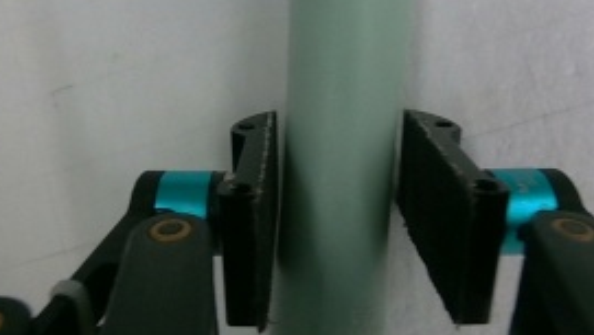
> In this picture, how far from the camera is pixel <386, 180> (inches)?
3.4 inches
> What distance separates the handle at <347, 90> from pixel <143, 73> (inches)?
2.4 inches
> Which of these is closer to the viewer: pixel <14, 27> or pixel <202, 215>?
pixel <202, 215>
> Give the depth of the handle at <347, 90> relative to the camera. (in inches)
3.2 inches
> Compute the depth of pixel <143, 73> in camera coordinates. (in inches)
4.7 inches
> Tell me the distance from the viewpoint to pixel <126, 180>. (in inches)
4.7 inches
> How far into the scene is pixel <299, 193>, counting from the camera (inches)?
3.4 inches
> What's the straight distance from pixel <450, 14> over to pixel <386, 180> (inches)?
1.9 inches
